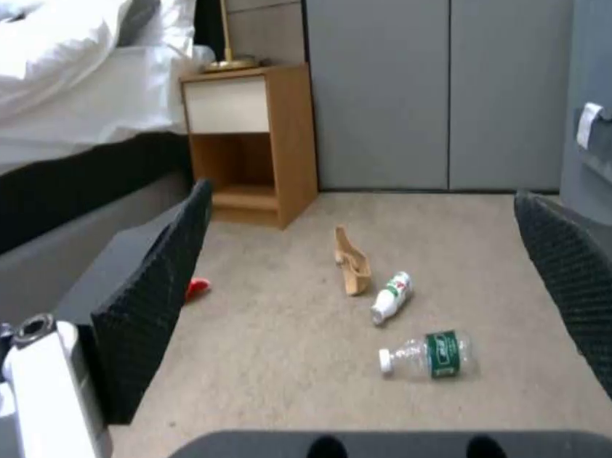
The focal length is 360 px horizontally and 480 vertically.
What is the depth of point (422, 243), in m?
1.079
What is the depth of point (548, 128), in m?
1.261
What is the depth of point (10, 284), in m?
0.772
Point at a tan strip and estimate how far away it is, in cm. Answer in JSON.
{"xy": [353, 272], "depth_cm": 90.0}
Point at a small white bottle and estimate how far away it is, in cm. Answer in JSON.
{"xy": [392, 297], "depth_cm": 77.7}
